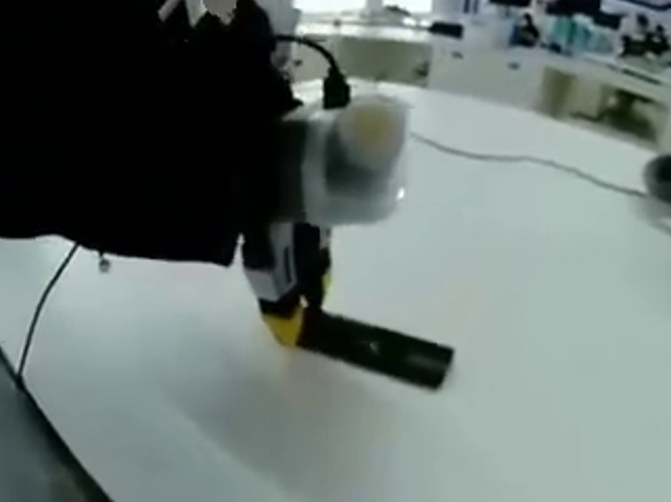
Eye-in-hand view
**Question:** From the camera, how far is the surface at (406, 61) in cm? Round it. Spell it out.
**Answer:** three hundred fourteen centimetres

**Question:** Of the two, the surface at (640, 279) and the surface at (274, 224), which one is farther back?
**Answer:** the surface at (640, 279)

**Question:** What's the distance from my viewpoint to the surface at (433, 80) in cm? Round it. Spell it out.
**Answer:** two hundred seventy-three centimetres

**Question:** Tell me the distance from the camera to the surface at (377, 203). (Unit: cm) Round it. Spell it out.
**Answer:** twenty-four centimetres

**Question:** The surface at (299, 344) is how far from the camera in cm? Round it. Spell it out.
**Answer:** thirty-five centimetres

